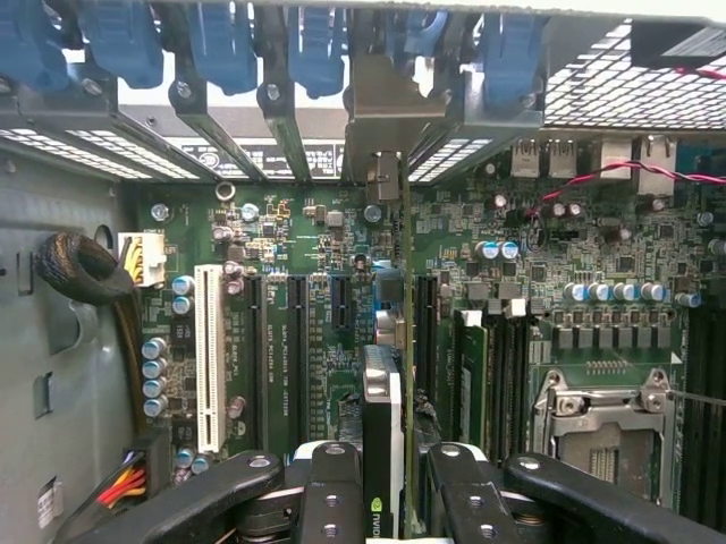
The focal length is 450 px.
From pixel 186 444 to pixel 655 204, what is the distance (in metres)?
0.252

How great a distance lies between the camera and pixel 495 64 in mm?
95

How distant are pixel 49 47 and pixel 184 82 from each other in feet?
0.086

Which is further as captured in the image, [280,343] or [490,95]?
[280,343]

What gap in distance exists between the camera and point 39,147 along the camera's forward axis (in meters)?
0.134

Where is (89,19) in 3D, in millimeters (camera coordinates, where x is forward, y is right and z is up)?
(88, -54, 51)

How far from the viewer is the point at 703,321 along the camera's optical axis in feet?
0.744

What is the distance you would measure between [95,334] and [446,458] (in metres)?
0.151

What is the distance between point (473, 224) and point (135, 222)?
16.0 centimetres

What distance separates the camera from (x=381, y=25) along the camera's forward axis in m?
0.095

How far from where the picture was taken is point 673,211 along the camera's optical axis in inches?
8.81

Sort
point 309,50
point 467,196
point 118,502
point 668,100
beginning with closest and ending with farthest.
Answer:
point 309,50
point 668,100
point 118,502
point 467,196

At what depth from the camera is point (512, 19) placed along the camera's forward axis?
0.090 metres

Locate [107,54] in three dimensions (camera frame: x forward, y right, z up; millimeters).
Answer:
(90, -52, 45)

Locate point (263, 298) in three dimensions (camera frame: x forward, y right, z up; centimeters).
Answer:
(21.1, -4.6, -1.0)

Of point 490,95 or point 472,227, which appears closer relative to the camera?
point 490,95

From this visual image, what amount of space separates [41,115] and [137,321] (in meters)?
0.123

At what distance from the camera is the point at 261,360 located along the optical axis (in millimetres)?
213

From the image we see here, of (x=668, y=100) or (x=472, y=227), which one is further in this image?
(x=472, y=227)

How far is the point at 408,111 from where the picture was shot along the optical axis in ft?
0.355

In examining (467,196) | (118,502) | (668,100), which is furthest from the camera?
(467,196)

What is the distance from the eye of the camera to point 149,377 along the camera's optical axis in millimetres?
208

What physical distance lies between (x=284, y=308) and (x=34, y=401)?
102 mm
